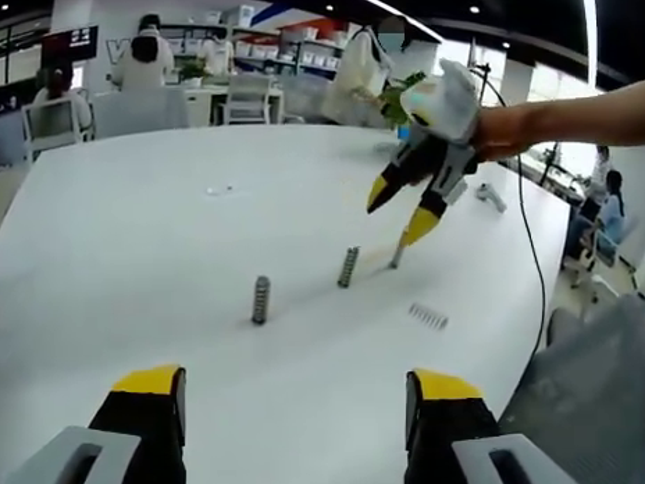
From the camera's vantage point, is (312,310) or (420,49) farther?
(420,49)

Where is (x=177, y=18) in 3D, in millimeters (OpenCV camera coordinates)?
(-2540, -4059, 3682)

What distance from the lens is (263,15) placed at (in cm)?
439.5

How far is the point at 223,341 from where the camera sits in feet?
0.878

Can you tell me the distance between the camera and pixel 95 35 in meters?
1.707

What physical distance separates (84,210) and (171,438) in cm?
52.3

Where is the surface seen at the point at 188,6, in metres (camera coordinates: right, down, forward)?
(-2.343, -4.307, 3.635)

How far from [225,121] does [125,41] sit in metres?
3.380

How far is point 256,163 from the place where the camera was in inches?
28.55

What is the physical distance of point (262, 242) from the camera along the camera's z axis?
0.428 meters

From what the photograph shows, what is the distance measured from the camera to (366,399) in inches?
9.58

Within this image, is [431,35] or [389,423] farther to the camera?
[431,35]

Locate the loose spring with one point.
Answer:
(428, 317)

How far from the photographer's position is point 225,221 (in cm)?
45.8

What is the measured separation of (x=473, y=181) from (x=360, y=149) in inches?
18.64

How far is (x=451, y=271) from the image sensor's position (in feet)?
1.495

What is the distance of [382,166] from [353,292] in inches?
25.70

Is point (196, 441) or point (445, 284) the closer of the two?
point (196, 441)
